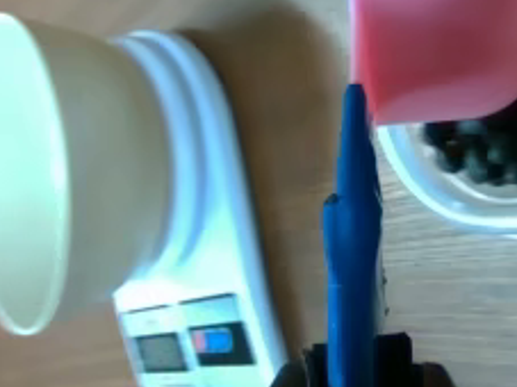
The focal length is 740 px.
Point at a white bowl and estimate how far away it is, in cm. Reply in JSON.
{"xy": [62, 144], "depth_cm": 32.2}
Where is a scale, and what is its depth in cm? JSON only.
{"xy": [192, 310], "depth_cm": 41.2}
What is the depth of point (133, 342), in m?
0.472
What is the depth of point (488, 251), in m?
0.287
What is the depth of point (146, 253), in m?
0.376
